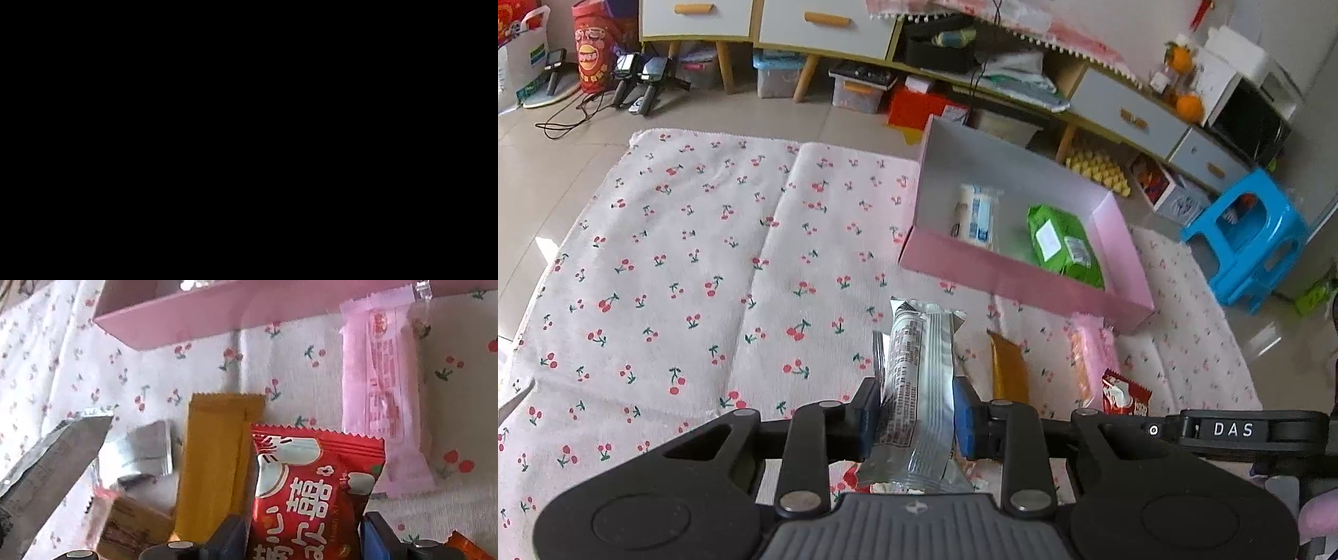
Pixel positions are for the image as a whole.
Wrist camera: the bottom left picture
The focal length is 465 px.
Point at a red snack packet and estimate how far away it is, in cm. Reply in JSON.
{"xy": [313, 531], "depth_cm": 12.7}
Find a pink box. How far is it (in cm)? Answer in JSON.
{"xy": [304, 295], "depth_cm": 24.1}
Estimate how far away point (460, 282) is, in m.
0.217
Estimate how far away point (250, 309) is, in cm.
25.6
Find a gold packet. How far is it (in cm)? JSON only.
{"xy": [217, 463], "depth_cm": 22.8}
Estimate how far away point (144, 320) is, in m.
0.271
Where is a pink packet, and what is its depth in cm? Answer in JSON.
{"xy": [385, 388], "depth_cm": 19.5}
